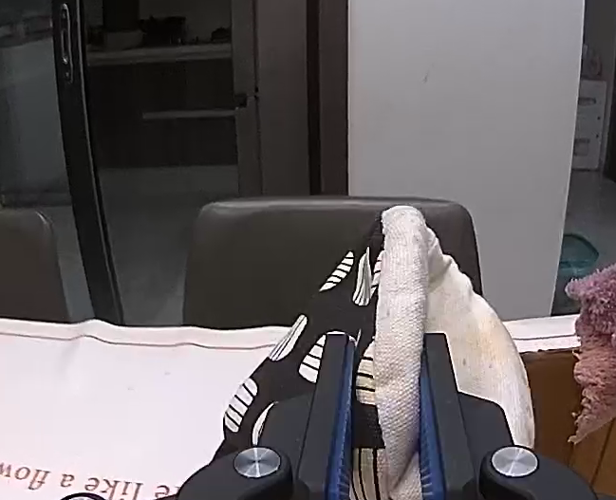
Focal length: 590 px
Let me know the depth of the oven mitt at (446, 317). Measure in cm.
~12.5 cm
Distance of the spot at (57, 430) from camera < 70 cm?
Yes
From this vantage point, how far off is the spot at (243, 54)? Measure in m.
~1.606 m
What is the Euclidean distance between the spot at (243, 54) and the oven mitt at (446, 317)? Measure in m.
~1.603 m
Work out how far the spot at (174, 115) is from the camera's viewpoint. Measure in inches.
~131.8 in
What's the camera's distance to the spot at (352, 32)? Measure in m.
~1.309 m
